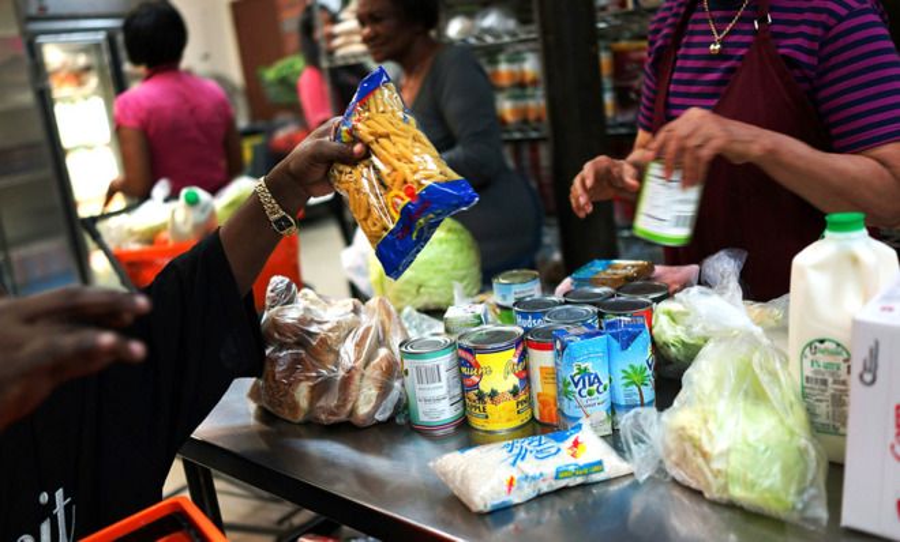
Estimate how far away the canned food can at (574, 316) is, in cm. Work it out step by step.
Opposite edges: (545, 313), (598, 319)
True size ≈ 8.7 cm
Apparent size = sqrt((598 - 545)^2 + (319 - 313)^2) = 53 px
Focal length ≈ 790 px
Distance = focal length * true size / apparent size = 790 * 8.7 / 53 = 129.7 cm
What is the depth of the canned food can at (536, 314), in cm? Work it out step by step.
Opposite edges: (515, 321), (562, 300)
True size ≈ 9.0 cm
Apparent size = sqrt((562 - 515)^2 + (321 - 300)^2) = 51 px
Distance = focal length * true size / apparent size = 790 * 9.0 / 51 = 139.4 cm
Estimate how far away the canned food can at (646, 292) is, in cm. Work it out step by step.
Opposite edges: (623, 285), (670, 295)
True size ≈ 8.6 cm
Apparent size = sqrt((670 - 623)^2 + (295 - 285)^2) = 48 px
Distance = focal length * true size / apparent size = 790 * 8.6 / 48 = 141.5 cm
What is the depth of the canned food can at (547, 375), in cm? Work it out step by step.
Opposite edges: (544, 324), (540, 423)
True size ≈ 15.5 cm
Apparent size = sqrt((544 - 540)^2 + (423 - 324)^2) = 99 px
Distance = focal length * true size / apparent size = 790 * 15.5 / 99 = 123.7 cm
